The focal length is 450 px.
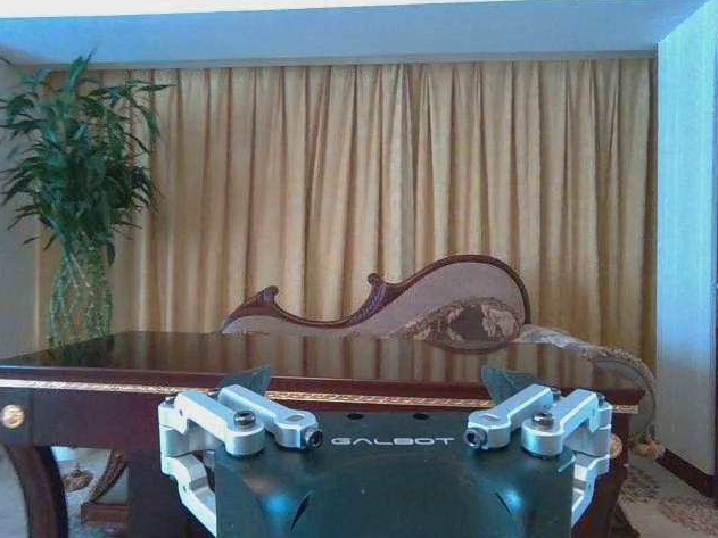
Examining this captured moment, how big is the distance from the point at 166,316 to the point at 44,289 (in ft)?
2.988

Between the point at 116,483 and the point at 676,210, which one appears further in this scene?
the point at 676,210

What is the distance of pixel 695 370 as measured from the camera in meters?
2.086

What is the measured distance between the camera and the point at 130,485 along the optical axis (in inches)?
49.28

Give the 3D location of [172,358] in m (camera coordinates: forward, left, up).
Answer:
(0.917, 0.387, -0.187)

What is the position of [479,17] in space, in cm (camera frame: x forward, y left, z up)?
(224.3, -60.9, 127.1)

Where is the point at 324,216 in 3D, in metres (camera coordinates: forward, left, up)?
(2.990, 0.228, 0.350)

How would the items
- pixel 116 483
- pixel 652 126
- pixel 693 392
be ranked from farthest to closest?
pixel 652 126 > pixel 693 392 > pixel 116 483

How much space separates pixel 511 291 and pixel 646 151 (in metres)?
1.454

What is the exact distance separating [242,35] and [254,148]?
729 mm

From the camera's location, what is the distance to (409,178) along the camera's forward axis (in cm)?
292.9

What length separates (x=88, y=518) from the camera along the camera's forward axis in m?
1.554

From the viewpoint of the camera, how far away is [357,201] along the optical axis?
9.714 ft

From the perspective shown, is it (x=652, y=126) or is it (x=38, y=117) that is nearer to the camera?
(x=38, y=117)

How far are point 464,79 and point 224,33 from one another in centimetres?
152.4

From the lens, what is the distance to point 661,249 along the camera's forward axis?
2382 millimetres

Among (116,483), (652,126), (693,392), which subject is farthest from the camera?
(652,126)

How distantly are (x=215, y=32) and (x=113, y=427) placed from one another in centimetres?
228.2

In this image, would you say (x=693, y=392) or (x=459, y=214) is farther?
(x=459, y=214)

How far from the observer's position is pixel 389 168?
292.1cm

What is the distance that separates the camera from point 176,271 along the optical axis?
3.023 m

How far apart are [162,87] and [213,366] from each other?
7.234 ft

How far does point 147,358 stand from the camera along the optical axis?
91.4 cm
